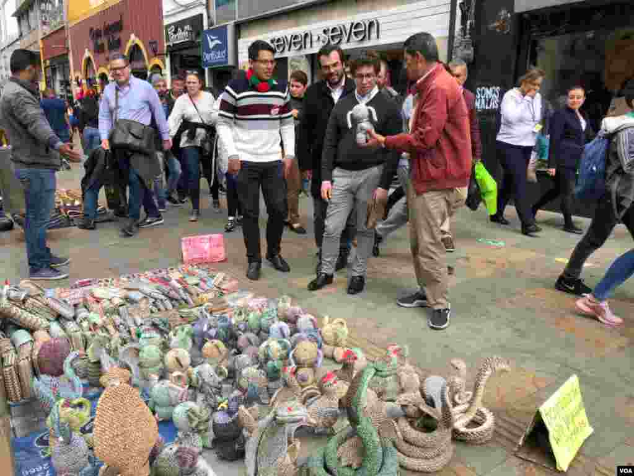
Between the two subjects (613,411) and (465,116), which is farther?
(465,116)

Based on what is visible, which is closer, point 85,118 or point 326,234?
point 326,234

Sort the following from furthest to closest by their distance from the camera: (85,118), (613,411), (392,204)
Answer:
(85,118), (392,204), (613,411)

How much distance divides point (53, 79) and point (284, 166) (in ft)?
131

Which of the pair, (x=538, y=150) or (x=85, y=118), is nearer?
(x=538, y=150)

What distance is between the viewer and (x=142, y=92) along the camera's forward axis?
5.54 m

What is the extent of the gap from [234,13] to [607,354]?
13.1m

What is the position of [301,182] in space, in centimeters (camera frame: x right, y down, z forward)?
(-20, -74, 643)

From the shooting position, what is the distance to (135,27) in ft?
67.0

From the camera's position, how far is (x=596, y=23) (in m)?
6.47

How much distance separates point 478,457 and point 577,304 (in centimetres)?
201

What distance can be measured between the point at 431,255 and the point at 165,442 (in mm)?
2051

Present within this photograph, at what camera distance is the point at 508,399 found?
2.60 metres

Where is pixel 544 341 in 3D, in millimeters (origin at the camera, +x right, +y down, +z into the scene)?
(1534, 694, 3282)

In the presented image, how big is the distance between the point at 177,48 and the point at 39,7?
30.2 metres

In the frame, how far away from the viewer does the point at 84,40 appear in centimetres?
2752

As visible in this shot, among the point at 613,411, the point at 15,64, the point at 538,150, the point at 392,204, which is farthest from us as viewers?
the point at 538,150

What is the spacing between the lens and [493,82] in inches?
296

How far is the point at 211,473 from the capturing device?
189cm

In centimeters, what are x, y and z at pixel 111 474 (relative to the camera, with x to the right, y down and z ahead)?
(-74, 85, 175)

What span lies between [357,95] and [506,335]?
209 cm

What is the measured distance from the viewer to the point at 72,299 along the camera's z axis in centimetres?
346

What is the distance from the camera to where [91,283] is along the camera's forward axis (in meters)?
4.00
